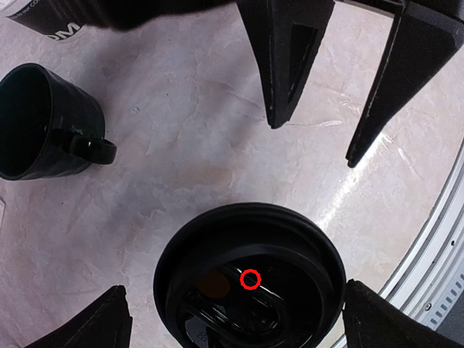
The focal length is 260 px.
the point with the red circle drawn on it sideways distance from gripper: 0.6 cm to the right.
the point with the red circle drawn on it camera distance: 9.4 cm.
